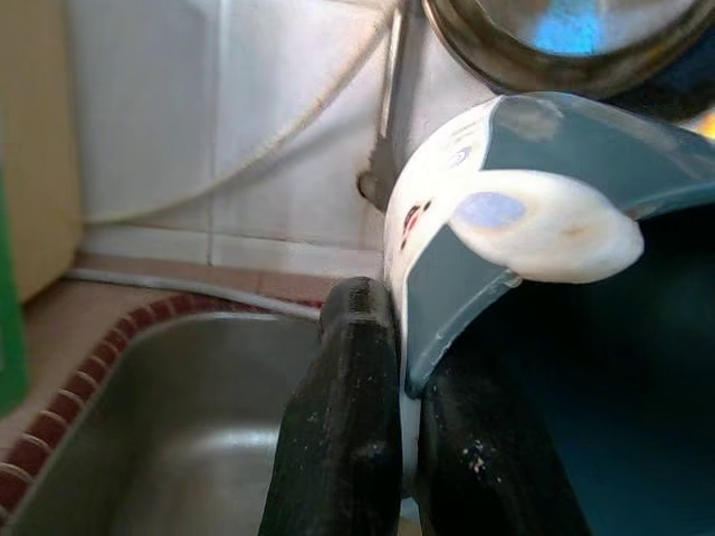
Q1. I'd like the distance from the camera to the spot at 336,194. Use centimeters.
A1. Approx. 46.5 cm

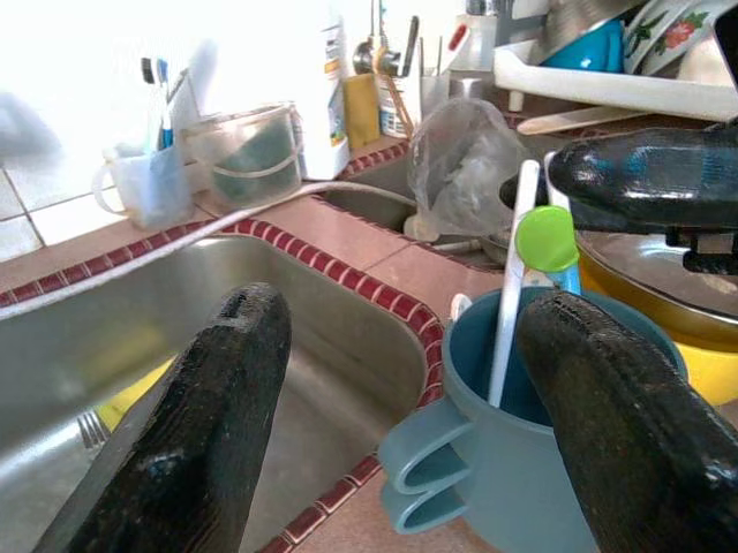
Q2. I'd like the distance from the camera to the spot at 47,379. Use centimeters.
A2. Approx. 41.0 cm

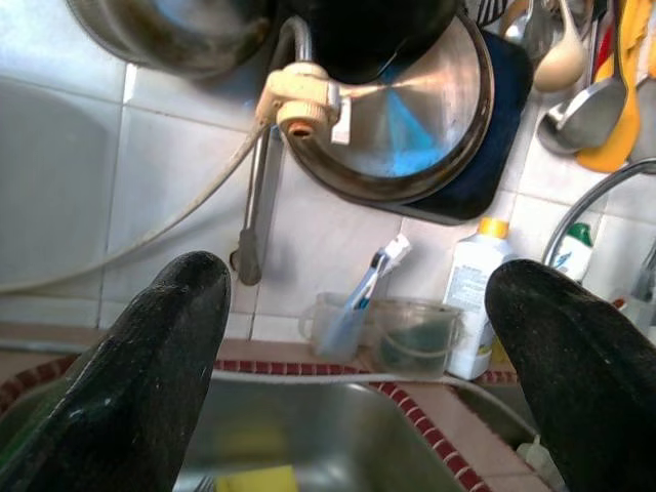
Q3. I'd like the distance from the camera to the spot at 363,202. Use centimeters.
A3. Approx. 56.0 cm

